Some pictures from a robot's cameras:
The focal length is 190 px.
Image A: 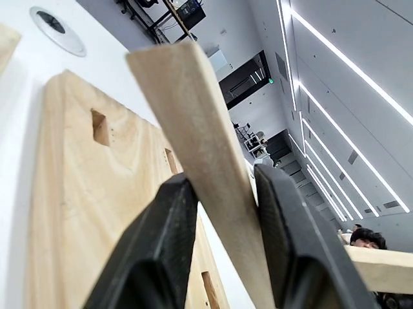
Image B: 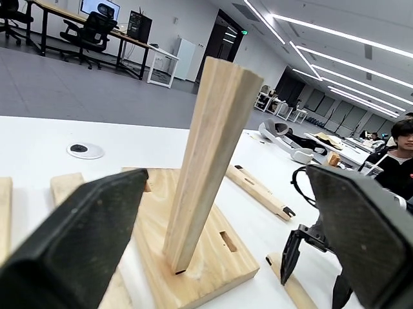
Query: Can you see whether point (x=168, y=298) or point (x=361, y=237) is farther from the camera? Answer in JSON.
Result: {"result": "point (x=168, y=298)"}
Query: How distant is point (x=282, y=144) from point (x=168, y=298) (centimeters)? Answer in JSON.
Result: {"result_cm": 80}
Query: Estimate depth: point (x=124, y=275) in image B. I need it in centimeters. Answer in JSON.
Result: {"result_cm": 21}
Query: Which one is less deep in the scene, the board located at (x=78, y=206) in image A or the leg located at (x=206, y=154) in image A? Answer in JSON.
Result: {"result": "leg"}
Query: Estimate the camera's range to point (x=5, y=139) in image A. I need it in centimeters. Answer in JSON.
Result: {"result_cm": 12}
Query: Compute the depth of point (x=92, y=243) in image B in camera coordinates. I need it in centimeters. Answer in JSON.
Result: {"result_cm": 6}
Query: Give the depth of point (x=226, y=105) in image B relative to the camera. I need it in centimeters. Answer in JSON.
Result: {"result_cm": 12}
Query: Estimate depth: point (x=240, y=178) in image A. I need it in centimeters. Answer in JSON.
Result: {"result_cm": 8}
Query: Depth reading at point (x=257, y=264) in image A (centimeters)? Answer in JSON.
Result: {"result_cm": 9}
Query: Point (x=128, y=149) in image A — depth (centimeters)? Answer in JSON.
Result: {"result_cm": 18}
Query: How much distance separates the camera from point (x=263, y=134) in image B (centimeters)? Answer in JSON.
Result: {"result_cm": 93}
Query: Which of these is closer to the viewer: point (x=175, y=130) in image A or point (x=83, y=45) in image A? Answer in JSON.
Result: {"result": "point (x=175, y=130) in image A"}
